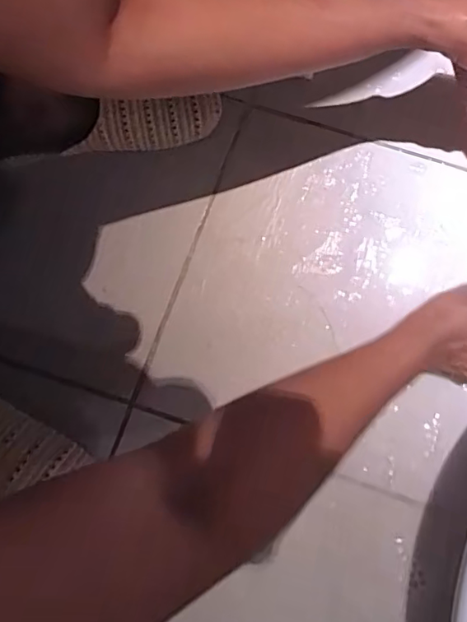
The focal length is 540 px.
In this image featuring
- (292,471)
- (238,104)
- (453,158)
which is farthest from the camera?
(238,104)

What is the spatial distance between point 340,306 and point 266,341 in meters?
0.07

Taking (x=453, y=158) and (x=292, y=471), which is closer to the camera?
(x=292, y=471)

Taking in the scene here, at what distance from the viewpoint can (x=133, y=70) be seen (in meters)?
0.29

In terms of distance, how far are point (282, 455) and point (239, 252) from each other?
0.24 metres

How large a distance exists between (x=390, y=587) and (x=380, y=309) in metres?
0.22

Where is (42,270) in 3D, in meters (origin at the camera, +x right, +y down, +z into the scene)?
(-0.167, -0.046, 0.554)

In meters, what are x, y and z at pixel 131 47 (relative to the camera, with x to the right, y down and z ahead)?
(-0.054, -0.141, 0.284)

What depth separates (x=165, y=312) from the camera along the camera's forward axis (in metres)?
0.54

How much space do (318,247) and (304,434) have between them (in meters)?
0.21

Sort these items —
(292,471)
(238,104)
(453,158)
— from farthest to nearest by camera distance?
(238,104) → (453,158) → (292,471)

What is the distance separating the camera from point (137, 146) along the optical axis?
1.705ft

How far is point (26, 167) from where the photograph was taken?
0.55 metres

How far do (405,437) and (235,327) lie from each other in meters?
0.18

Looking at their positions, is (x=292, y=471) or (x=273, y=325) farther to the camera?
(x=273, y=325)

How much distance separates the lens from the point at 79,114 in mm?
495

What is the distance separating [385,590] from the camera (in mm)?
487

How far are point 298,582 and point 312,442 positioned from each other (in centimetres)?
21.0

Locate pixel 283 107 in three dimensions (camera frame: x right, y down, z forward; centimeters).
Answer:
(4.9, -20.6, 52.0)

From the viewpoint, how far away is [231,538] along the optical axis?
0.30 m

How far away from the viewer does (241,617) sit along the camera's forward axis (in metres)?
0.50

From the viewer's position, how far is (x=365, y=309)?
1.646 ft
